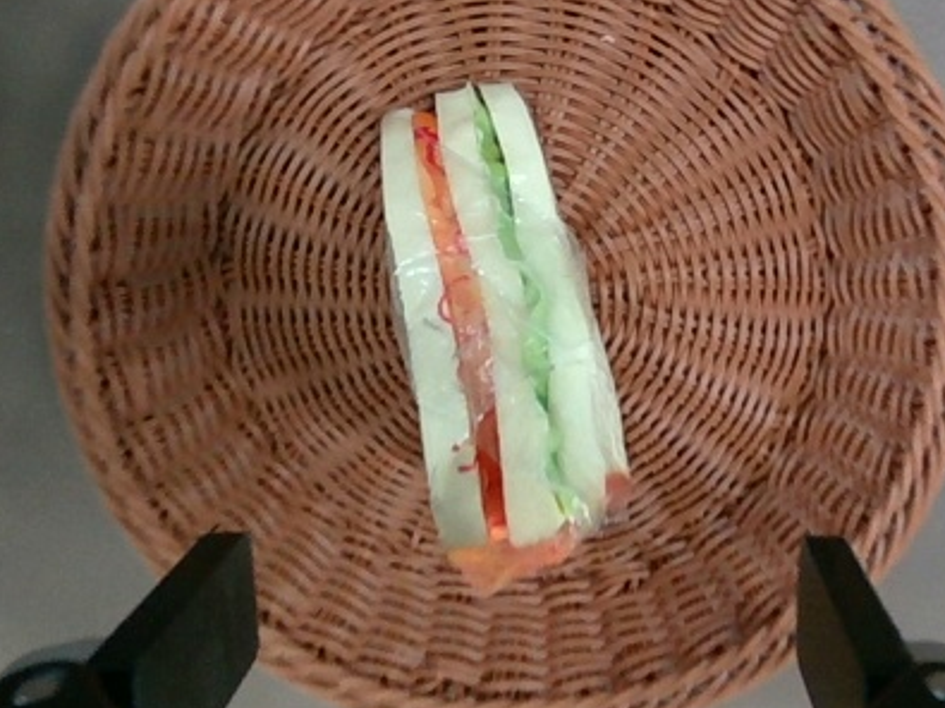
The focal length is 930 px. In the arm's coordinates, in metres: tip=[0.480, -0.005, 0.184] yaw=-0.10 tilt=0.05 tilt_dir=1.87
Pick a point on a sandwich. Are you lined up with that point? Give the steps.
Sandwich: at (501, 343)
Where the gripper would land: (556, 432)
Gap right in the image: about -0.016 m
Gap up in the image: about 0.019 m
Image right, in the arm's axes = (cos(yaw), sin(yaw)) = (cos(-0.10), sin(-0.10)) = (0.995, -0.100)
Image up, in the arm's axes = (-sin(yaw), cos(yaw)) = (0.100, 0.995)
Move = gap right * image right + gap up * image up = -0.016 * (0.995, -0.100) + 0.019 * (0.100, 0.995) = (-0.014, 0.021) m
Target = tip + move = (0.480, -0.005) + (-0.014, 0.021) = (0.466, 0.016) m
Length of the move = sqrt((-0.014)^2 + 0.021^2) = 0.025 m
Lined up (within 0.02 m)? 0.025 >= 0.02, so no
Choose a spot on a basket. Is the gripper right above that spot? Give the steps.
Basket: at (788, 144)
Where the gripper would land: (556, 432)
Gap right in the image: about 0.074 m
Gap up in the image: about 0.070 m
Image right, in the arm's axes = (cos(yaw), sin(yaw)) = (cos(-0.10), sin(-0.10)) = (0.995, -0.100)
Image up, in the arm's axes = (-sin(yaw), cos(yaw)) = (0.100, 0.995)
Move = gap right * image right + gap up * image up = 0.074 * (0.995, -0.100) + 0.070 * (0.100, 0.995) = (0.081, 0.062) m
Target = tip + move = (0.480, -0.005) + (0.081, 0.062) = (0.561, 0.057) m
Length of the move = sqrt(0.081^2 + 0.062^2) = 0.102 m
Lined up (within 0.02 m)? 0.102 >= 0.02, so no
